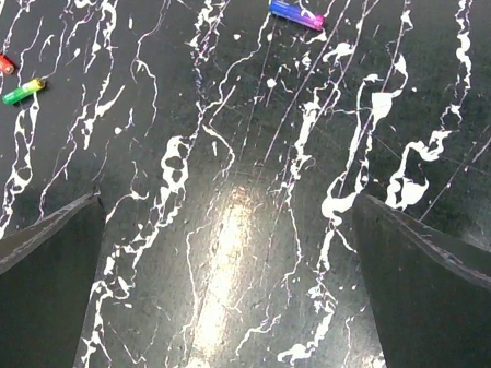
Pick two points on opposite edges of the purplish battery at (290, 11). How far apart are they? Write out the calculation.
Actual size: about 4.5 cm
Endpoints: (269, 3), (323, 25)
Size in the image = sqrt((323 - 269)^2 + (25 - 3)^2) = 58 px
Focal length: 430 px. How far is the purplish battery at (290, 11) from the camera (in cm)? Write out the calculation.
Depth = focal length * actual size / size in the image = 430 * 4.5 / 58 = 33.4 cm
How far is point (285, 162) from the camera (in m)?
0.307
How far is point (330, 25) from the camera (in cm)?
31.0
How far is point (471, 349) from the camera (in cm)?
7.6
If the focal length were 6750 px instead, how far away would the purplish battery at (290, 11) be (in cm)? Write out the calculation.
Depth = focal length * actual size / size in the image = 6750 * 4.5 / 58 = 523.7 cm
